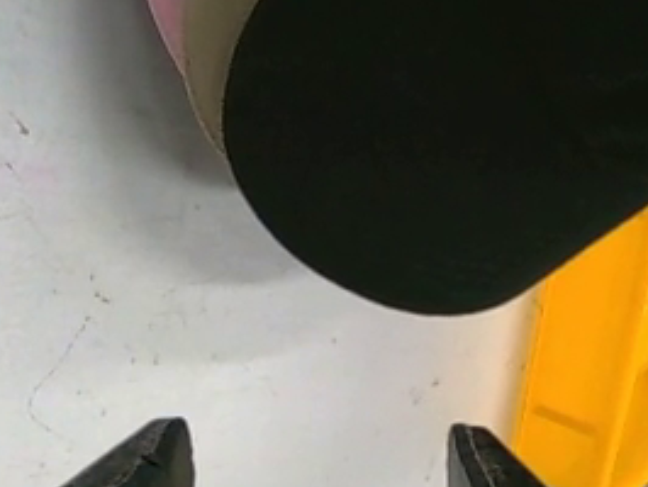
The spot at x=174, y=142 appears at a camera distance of 11 inches.
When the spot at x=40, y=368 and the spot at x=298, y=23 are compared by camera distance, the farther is the spot at x=40, y=368.
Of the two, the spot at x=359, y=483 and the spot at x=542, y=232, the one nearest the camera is the spot at x=542, y=232.
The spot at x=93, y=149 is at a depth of 10 inches.
